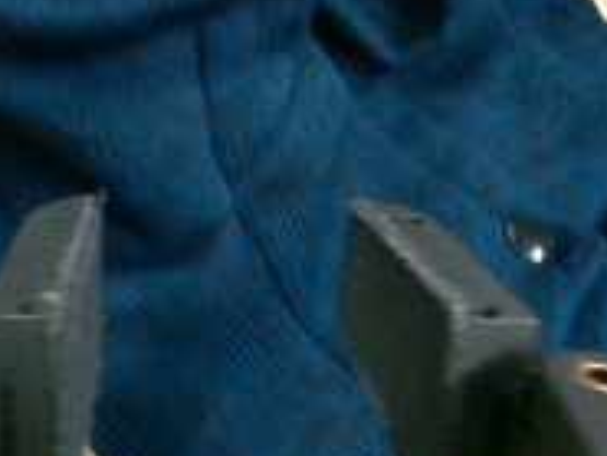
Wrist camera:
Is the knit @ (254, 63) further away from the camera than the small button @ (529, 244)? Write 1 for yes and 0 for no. 0
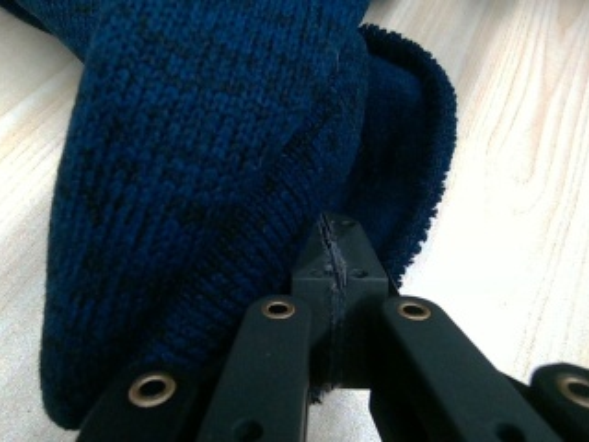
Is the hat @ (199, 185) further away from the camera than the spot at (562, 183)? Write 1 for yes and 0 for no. 0
